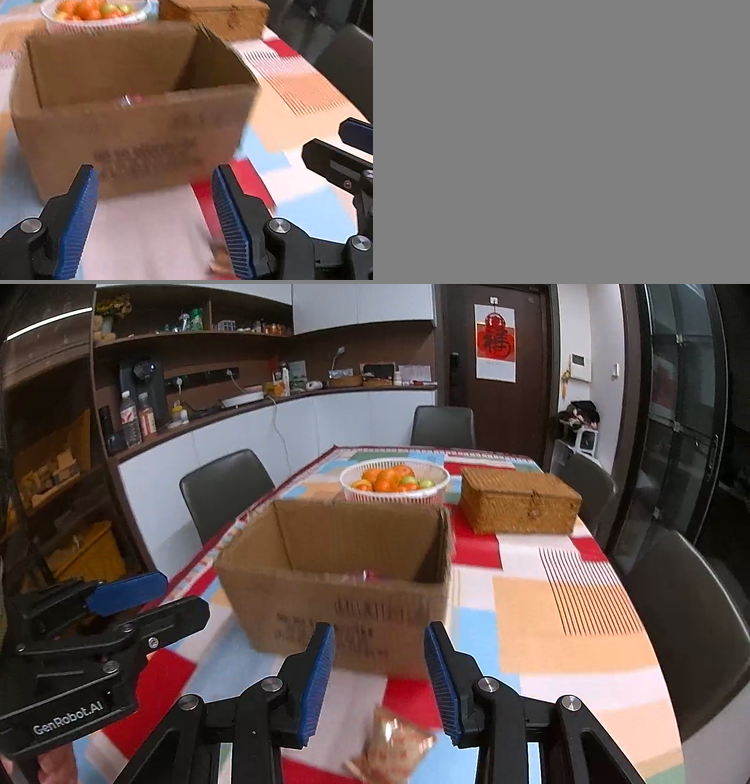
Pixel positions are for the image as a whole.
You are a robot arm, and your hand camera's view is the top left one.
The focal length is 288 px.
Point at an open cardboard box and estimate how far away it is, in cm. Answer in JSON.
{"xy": [131, 126], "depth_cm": 24.8}
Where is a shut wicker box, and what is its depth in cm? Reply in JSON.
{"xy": [212, 12], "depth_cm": 60.9}
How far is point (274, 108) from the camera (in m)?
0.485
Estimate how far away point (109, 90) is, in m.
0.397
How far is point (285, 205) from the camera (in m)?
0.326
